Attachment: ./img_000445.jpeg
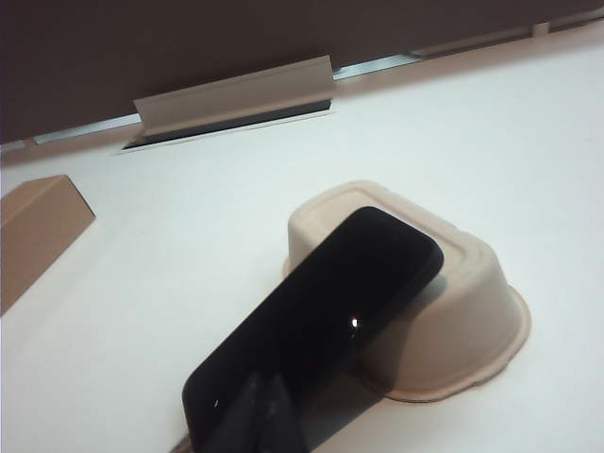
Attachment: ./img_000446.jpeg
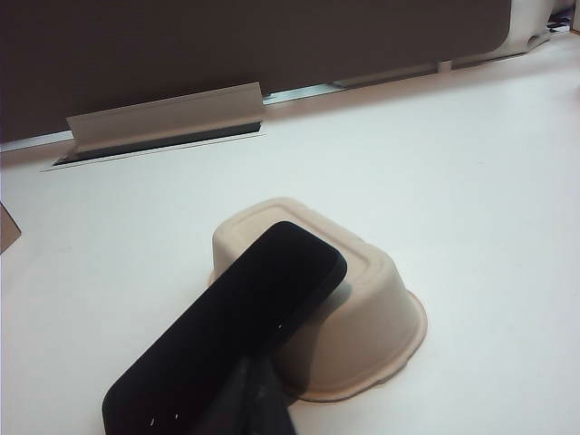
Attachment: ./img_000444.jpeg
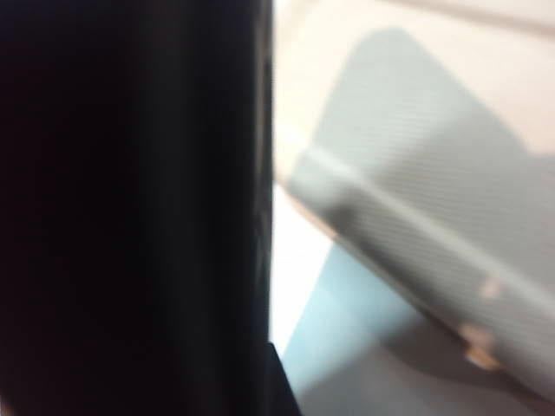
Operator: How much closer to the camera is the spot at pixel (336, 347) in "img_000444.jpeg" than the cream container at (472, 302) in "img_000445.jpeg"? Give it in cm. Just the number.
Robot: 6.2
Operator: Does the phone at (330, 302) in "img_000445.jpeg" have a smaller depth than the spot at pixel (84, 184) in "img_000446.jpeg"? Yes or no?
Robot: Yes
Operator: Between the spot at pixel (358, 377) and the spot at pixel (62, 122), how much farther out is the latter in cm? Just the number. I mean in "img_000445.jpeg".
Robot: 62.7
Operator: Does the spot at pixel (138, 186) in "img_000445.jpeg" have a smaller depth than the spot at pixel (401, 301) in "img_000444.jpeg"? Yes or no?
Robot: No
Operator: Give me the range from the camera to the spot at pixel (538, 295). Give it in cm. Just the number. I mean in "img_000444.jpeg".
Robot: 11.8
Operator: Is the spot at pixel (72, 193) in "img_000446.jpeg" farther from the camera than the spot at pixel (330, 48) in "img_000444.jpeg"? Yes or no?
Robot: Yes
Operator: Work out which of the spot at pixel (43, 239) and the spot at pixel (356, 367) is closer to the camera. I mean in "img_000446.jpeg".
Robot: spot at pixel (356, 367)
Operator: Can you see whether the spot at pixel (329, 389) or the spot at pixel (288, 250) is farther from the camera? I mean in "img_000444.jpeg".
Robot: spot at pixel (288, 250)
